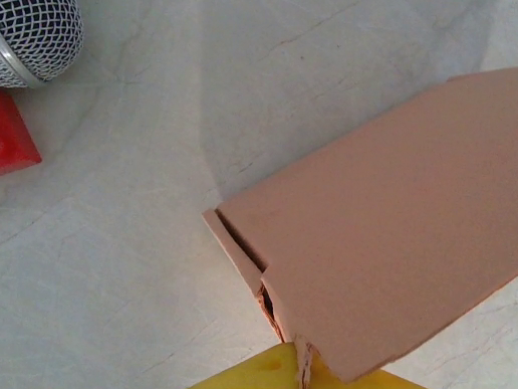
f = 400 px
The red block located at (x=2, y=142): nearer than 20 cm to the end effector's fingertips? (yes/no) yes
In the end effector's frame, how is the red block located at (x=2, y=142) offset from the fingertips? left by 12.0 cm, up by 3.1 cm, forward by 8.7 cm
